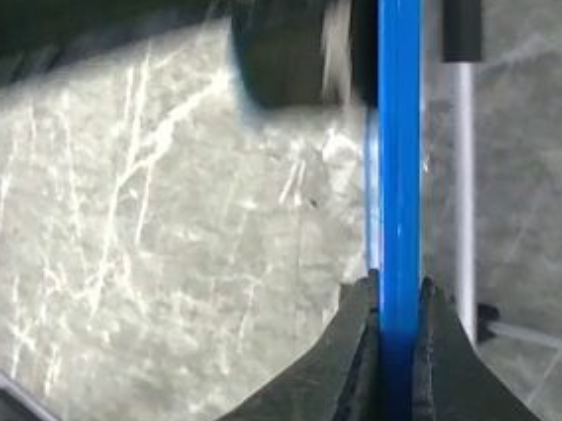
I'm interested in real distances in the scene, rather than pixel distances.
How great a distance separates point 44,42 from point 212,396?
0.40m

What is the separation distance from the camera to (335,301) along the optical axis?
382mm

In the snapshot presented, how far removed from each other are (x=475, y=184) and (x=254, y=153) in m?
0.14

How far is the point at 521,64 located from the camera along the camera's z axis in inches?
11.02

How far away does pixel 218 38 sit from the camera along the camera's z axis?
0.41 meters

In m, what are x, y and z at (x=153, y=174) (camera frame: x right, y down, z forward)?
(-0.072, -0.021, 0.480)

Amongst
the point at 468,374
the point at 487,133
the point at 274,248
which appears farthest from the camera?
the point at 274,248

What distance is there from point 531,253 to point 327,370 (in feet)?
0.70

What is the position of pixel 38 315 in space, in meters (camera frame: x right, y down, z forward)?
(-0.180, 0.080, 0.637)

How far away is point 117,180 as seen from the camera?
0.51 m

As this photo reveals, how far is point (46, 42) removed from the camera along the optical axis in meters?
0.11

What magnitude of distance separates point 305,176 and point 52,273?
0.956 ft

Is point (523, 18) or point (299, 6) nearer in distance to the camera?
point (299, 6)

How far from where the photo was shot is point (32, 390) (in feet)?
2.22

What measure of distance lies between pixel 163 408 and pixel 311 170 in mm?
227

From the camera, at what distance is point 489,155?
0.980 feet

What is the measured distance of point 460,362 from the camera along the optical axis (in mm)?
99

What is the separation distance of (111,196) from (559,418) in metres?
0.32

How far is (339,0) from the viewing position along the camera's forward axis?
0.346 feet

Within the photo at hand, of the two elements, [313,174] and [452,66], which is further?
[313,174]

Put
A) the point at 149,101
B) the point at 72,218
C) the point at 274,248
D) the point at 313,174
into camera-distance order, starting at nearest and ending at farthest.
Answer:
the point at 313,174 < the point at 274,248 < the point at 149,101 < the point at 72,218

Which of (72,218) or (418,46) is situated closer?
(418,46)

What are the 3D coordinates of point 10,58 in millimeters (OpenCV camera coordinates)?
(-35, -20, 110)
